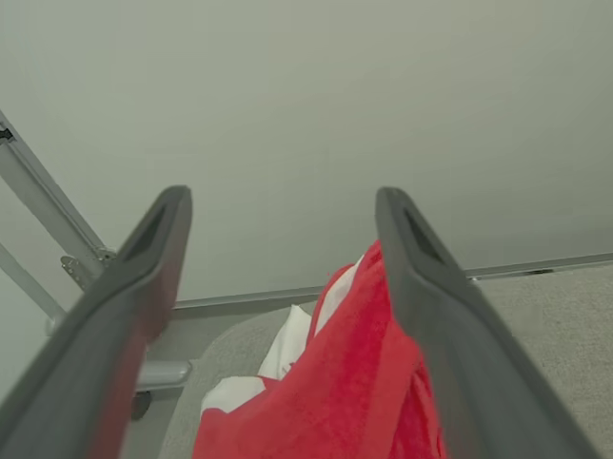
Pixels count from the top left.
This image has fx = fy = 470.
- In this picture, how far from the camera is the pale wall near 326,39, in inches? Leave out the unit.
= 19.5
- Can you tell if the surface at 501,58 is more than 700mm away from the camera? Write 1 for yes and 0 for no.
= 0
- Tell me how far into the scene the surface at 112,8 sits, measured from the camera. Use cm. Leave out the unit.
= 48.3
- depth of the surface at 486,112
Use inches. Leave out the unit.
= 21.3
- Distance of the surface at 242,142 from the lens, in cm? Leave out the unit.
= 59.8
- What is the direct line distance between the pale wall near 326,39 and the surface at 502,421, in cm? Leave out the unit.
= 49.0
